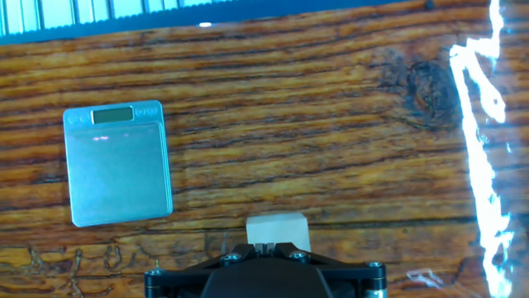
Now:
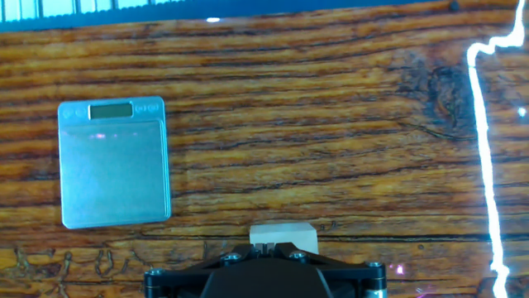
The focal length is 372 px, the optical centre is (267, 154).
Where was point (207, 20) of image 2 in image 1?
[200, 25]
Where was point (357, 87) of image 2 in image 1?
[341, 84]
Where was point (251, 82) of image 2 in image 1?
[242, 83]
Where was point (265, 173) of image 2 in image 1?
[259, 168]
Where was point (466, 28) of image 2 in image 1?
[441, 25]
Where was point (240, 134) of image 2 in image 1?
[234, 132]
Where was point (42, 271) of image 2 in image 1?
[55, 267]
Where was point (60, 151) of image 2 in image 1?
[67, 155]
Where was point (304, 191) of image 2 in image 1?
[296, 183]
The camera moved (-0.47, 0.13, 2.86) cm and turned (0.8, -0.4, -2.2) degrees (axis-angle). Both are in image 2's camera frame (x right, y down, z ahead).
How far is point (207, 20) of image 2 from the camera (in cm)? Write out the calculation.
In image 1: (200, 25)
Lens distortion: small
Corrected for the turn = (200, 25) rotated by (-0.8, 0.4, 2.2) degrees = (208, 29)
Shift in y = 29 − 20 = 9 px, too small to triangulate
Estimated depth ≈ 39.8 cm
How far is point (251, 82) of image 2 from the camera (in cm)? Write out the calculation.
In image 1: (242, 83)
Lens distortion: small
Corrected for the turn = (242, 83) rotated by (-0.8, 0.4, 2.2) degrees = (247, 88)
Shift in y = 88 − 82 = 6 px, too small to triangulate
Estimated depth ≈ 39.5 cm
